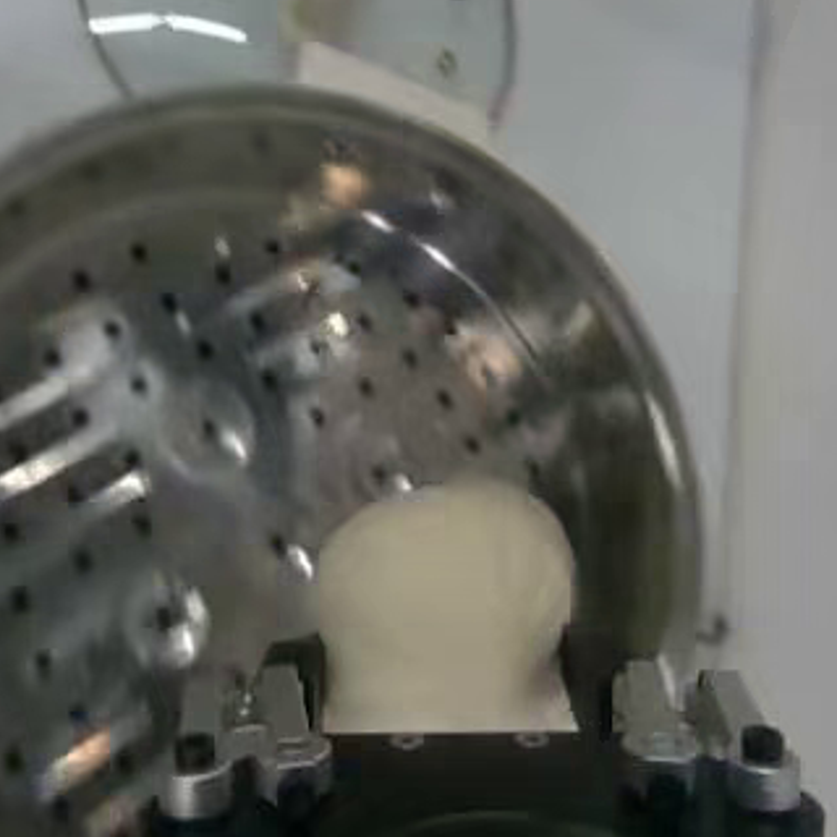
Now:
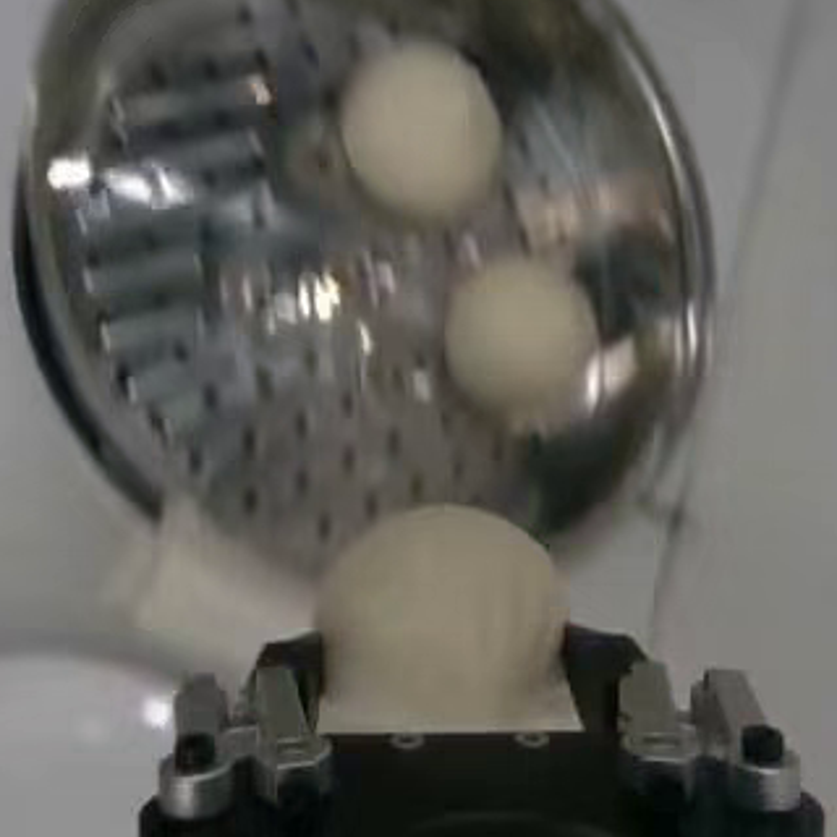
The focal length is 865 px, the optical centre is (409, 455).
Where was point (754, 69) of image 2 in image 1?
[723, 80]
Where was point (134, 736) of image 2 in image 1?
out of view
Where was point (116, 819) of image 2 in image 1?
out of view
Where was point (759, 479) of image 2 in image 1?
[806, 576]
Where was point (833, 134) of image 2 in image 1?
[825, 149]
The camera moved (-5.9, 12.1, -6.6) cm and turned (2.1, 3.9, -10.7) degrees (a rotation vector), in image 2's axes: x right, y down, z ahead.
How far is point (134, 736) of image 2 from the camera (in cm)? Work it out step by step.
Match in image 1: out of view, so can't triangulate
Depth by eye ≈ 46.0 cm
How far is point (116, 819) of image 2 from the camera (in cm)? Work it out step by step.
Match in image 1: out of view, so can't triangulate
Depth by eye ≈ 45.8 cm
